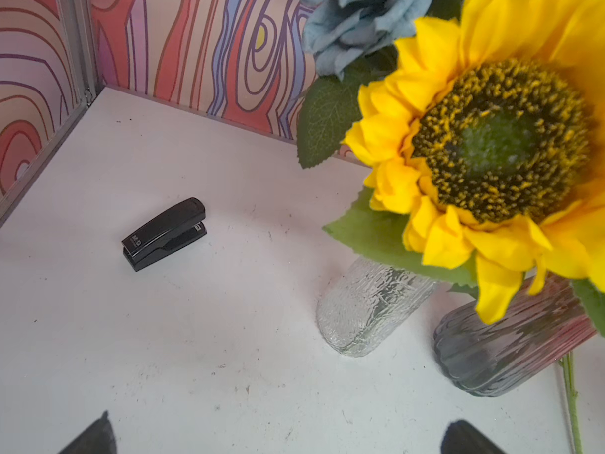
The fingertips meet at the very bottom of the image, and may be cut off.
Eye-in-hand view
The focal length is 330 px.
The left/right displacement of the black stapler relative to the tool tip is 0.127m left.
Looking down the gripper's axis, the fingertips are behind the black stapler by 0.288m.
